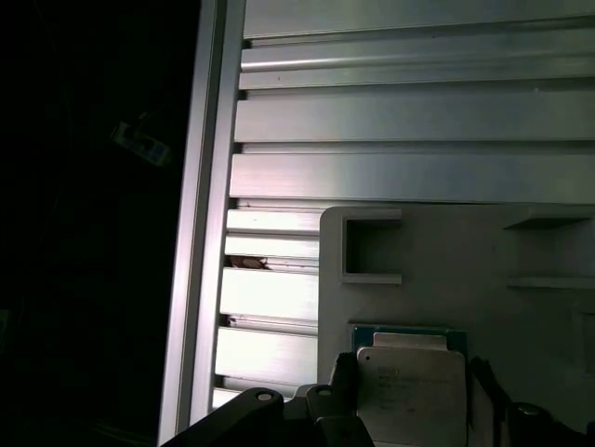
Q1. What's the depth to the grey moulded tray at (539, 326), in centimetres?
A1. 20 centimeters

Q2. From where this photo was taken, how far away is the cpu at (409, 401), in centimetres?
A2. 12 centimeters

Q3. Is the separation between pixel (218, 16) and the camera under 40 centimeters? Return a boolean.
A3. true

